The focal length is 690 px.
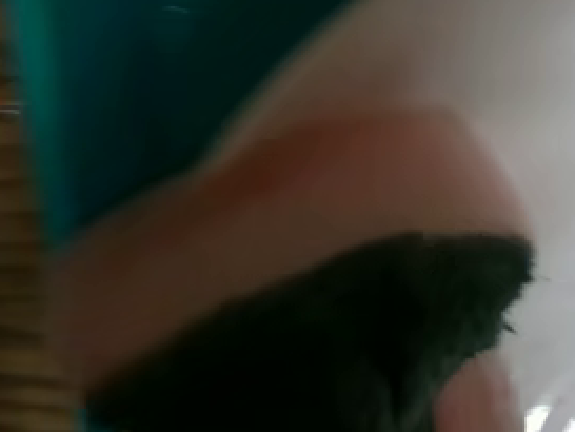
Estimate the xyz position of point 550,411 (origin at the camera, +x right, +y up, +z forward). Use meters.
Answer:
(0.042, -0.031, 0.104)

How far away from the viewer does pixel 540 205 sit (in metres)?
0.094

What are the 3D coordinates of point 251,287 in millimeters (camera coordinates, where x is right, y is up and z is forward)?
(-5, -10, 100)

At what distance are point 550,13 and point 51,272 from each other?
88 millimetres

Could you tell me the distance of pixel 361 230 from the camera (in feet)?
0.317

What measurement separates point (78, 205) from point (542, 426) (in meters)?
0.081

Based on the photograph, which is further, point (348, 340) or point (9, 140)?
point (9, 140)

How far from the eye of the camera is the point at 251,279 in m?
0.101

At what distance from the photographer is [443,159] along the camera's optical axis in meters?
0.094

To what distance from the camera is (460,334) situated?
0.094 m

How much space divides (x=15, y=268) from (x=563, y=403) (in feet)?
0.311

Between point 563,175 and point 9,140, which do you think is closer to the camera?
point 563,175

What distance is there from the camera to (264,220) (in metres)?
0.100

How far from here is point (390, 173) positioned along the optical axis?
95 millimetres

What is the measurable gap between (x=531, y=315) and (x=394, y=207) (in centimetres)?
2.7

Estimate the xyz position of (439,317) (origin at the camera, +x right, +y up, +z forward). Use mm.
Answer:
(21, -14, 91)

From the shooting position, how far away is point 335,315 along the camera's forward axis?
0.089 meters

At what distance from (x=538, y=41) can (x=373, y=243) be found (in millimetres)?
35

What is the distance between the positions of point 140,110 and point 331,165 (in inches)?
1.17

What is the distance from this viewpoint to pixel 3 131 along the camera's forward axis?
11.5cm
